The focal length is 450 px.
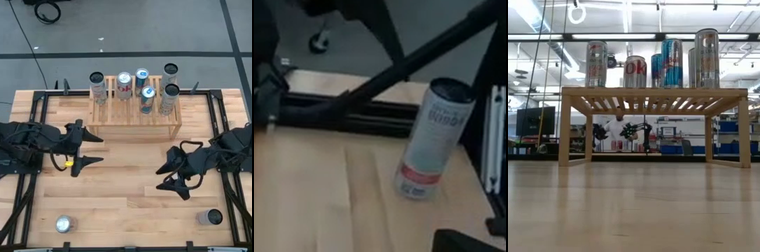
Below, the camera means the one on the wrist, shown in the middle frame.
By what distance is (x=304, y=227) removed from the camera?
1.763 ft

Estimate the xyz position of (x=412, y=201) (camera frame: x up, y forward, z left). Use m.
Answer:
(-0.102, 0.627, -0.041)

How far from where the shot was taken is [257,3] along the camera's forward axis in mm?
598

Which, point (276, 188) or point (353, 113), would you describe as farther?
point (353, 113)

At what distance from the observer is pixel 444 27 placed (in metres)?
3.703

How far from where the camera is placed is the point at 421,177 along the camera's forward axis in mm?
606

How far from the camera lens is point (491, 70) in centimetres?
70.5

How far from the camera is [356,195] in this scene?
60.7 cm

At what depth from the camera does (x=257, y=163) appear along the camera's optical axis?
0.611 meters

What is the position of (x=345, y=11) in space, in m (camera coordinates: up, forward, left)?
(0.075, 0.310, 0.024)

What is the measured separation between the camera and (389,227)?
0.575 meters

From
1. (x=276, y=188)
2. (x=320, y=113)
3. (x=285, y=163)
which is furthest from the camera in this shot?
(x=320, y=113)

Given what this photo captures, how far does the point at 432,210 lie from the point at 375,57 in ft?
8.135

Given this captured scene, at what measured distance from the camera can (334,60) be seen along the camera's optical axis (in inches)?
113.00

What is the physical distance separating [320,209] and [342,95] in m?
0.201

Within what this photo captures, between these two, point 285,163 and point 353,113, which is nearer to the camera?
point 285,163

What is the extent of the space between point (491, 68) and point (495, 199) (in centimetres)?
18.5

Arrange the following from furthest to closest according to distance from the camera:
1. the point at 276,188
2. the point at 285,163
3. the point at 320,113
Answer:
the point at 320,113, the point at 285,163, the point at 276,188

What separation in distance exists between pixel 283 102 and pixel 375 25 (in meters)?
0.455

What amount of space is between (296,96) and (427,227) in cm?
30.4

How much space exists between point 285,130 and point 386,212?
211 millimetres

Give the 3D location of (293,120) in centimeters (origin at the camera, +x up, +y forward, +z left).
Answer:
(0.9, 69.9, 13.5)
